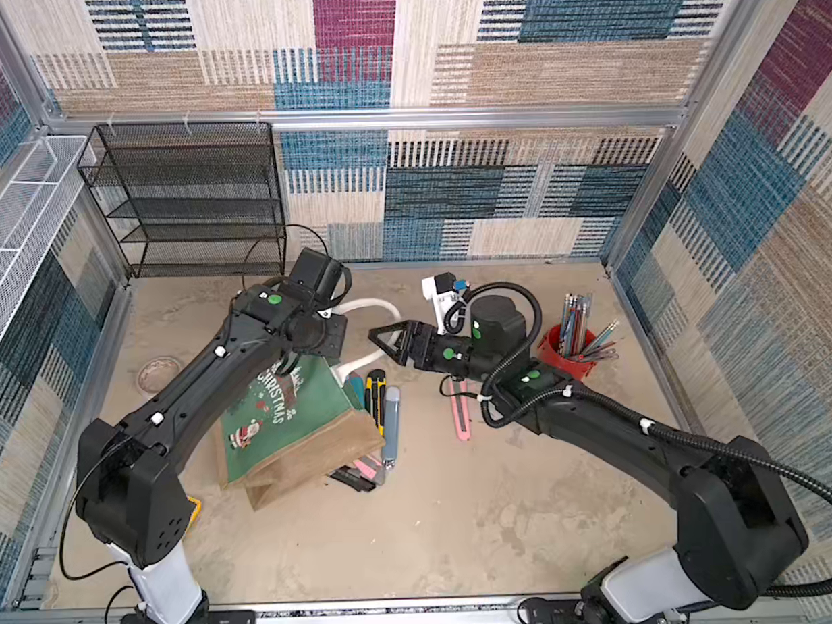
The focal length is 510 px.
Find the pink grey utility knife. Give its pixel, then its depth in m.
(377, 473), 0.899 m
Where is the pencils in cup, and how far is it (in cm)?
(575, 309), 94.8 cm
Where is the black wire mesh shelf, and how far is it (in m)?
(169, 198), 1.125 m
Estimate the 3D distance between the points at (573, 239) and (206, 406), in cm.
103.4
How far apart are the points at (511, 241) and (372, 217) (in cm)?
34.7
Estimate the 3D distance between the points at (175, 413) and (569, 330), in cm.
74.9
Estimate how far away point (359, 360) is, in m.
0.797
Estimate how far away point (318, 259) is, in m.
0.650
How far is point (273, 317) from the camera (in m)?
0.576
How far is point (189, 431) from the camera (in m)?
0.485
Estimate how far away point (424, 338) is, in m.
0.732
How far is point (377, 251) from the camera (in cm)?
124.9
